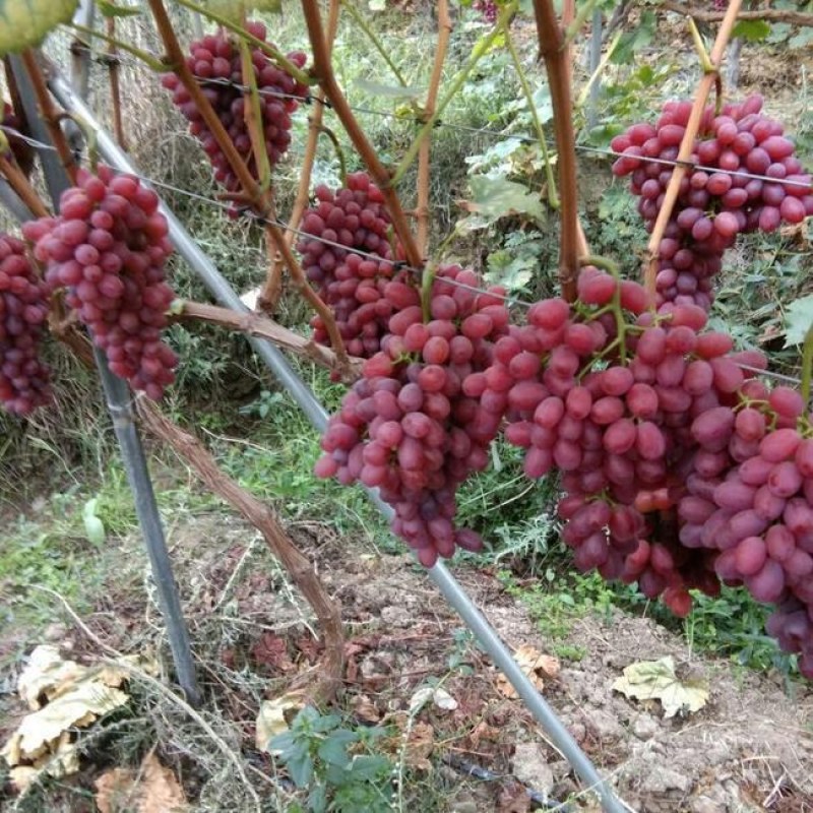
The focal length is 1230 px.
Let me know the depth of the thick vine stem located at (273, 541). 1583 millimeters
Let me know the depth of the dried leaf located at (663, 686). 1994 millimeters
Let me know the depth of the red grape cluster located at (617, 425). 910 millimeters
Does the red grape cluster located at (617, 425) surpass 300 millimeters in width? no
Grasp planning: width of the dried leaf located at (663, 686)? 97 millimeters
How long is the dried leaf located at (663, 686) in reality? 143 millimeters
